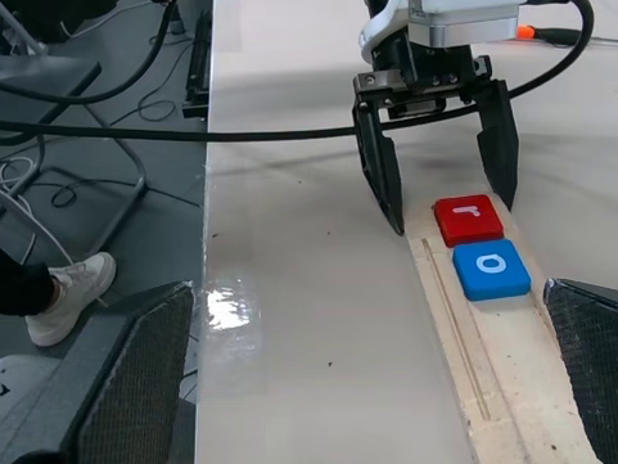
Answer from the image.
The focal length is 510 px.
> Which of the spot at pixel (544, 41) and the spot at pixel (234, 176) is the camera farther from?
The spot at pixel (544, 41)
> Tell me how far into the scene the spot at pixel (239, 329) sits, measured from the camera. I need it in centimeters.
24.4 centimetres
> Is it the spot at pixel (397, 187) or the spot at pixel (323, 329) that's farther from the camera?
The spot at pixel (397, 187)
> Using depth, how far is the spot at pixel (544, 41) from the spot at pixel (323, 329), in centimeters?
36.2 centimetres
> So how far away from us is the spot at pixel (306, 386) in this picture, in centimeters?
21.9 centimetres
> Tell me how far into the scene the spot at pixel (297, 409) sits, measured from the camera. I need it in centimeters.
21.2 centimetres
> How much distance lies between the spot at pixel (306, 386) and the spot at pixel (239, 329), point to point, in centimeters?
4.5 centimetres
